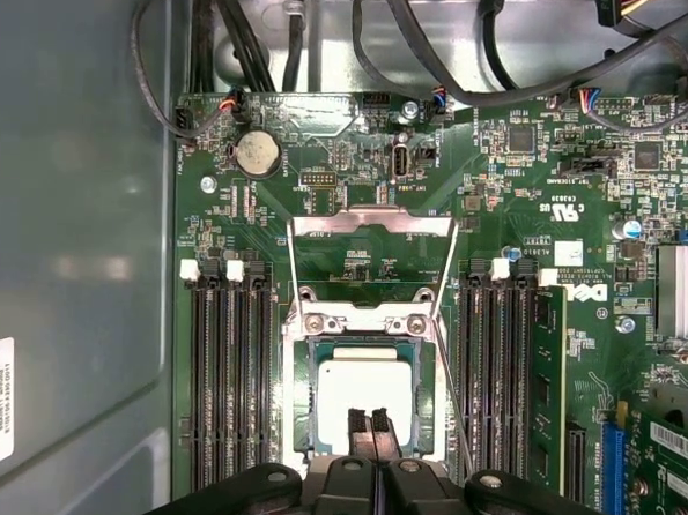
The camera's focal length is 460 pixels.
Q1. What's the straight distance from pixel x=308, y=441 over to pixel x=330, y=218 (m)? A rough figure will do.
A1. ~0.11 m

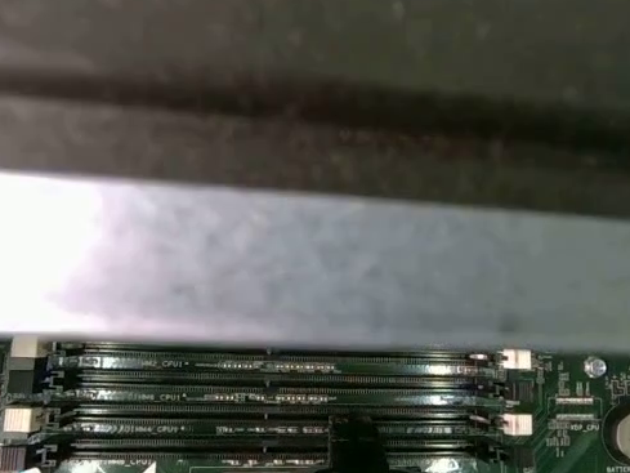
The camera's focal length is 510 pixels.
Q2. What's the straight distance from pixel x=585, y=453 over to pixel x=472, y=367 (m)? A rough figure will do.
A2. ~0.06 m

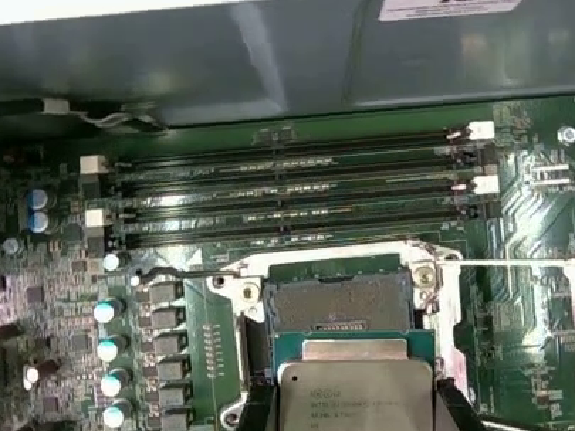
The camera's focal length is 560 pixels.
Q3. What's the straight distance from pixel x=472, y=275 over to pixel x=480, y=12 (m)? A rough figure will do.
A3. ~0.13 m

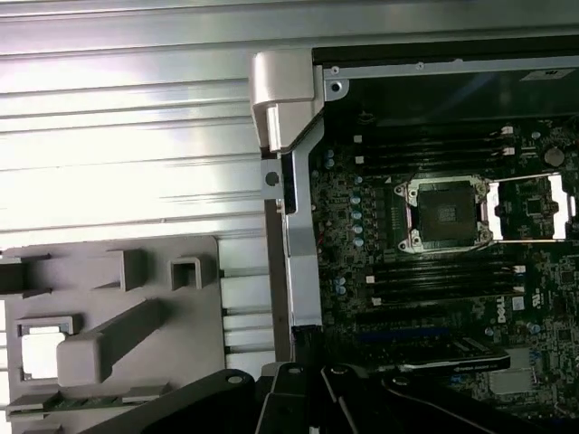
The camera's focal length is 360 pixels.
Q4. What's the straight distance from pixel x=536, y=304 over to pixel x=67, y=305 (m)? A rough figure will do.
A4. ~0.48 m

